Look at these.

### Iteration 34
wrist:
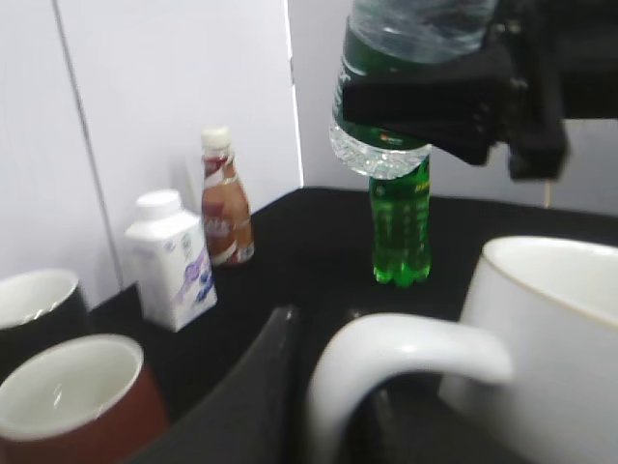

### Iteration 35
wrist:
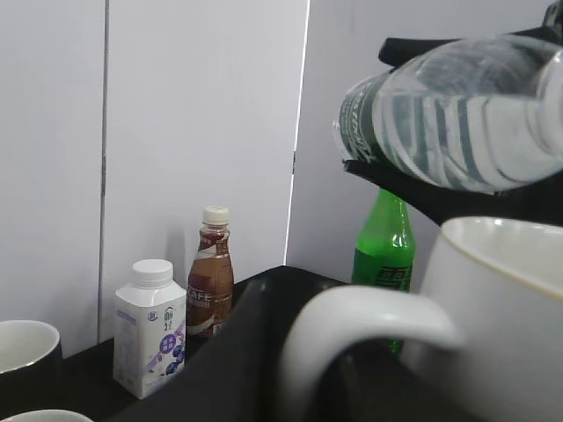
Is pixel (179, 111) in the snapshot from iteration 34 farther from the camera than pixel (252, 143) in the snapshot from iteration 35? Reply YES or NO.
NO

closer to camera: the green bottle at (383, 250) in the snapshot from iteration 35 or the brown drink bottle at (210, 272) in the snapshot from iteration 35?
the green bottle

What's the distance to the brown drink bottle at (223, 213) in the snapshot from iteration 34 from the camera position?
about 54.5 cm

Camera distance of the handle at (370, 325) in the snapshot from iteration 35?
about 7.9 cm

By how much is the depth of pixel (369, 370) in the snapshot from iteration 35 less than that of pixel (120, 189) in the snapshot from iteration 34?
44.8 cm

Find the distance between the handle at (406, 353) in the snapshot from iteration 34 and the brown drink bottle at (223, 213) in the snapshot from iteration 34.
about 48.2 cm

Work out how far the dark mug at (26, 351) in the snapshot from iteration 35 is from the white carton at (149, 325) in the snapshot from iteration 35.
about 10.0 cm

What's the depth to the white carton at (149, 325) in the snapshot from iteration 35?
about 41.3 cm

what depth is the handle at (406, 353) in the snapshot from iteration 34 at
about 7.7 cm

